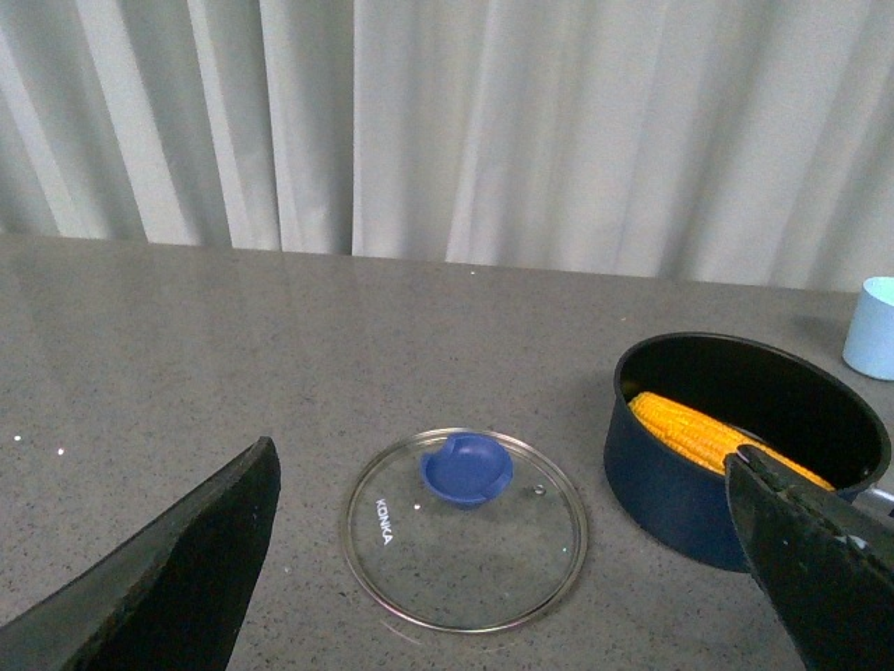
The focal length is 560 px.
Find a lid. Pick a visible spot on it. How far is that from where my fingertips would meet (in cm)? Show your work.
Where the fingertips would meet: at (494, 461), depth ≈ 10.2 cm
Lid: at (464, 530), depth ≈ 38.1 cm
Forward = object depth − fingertip depth = 38.1 − 10.2 = 27.9 cm
Right of the fingertips ≈ 0.4 cm
Down from the fingertips ≈ 10.6 cm
Distance = √(forward² + right² + down²) = √(27.9² + 0.4² + 10.6²) = 29.8 cm
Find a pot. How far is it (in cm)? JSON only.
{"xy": [685, 496], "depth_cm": 34.3}
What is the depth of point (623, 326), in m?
0.619
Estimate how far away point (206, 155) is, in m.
0.725
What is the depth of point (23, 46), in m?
0.650
